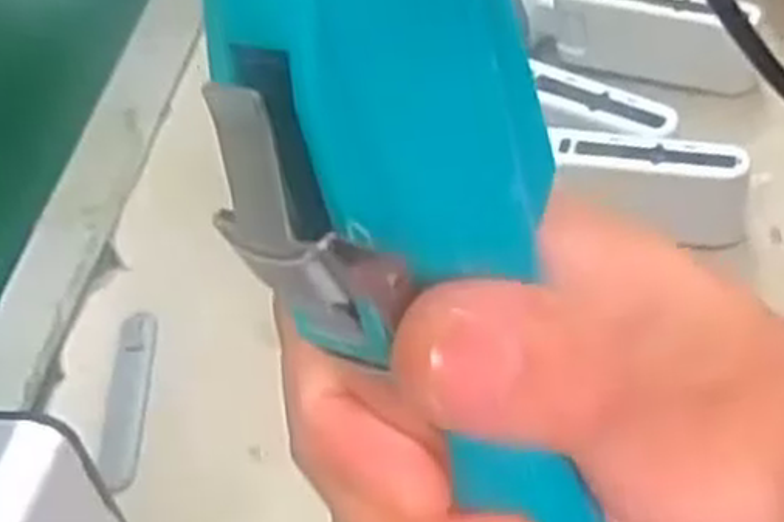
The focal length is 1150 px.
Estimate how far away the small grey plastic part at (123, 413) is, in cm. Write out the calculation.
Endpoints: (141, 311), (112, 494)
Real span: about 7.5 cm
Span in the image = sqrt((141 - 112)^2 + (494 - 311)^2) = 185 px
Distance = focal length * real span / span in the image = 1150 * 7.5 / 185 = 46.6 cm
